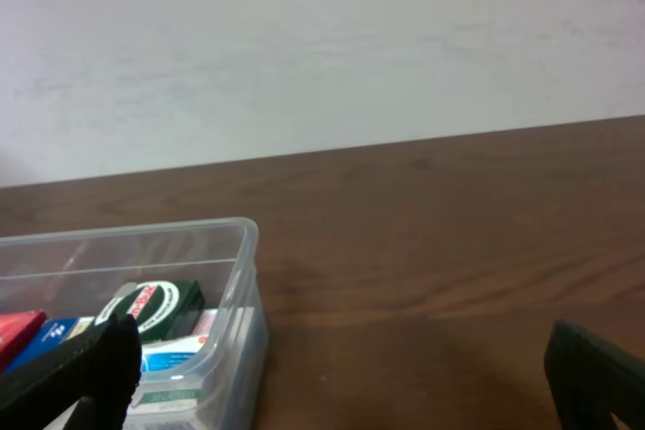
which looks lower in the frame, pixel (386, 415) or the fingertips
pixel (386, 415)
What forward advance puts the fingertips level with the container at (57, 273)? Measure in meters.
0.190
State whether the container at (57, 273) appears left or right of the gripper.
left
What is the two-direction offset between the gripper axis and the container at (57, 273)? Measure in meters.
0.221 left, 0.111 down
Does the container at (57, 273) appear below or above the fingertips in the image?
above
